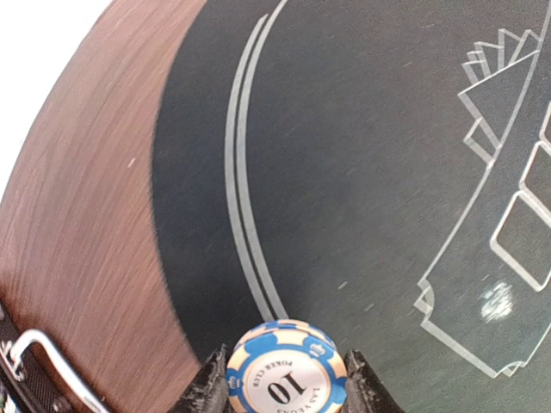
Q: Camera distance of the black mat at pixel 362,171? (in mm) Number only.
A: 128
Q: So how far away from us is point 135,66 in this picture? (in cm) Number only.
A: 15.7
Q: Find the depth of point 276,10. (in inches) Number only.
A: 5.6
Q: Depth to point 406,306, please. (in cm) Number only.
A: 12.0
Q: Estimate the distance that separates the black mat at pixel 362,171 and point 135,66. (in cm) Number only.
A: 15.7
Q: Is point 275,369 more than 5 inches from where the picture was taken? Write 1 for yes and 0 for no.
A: 0
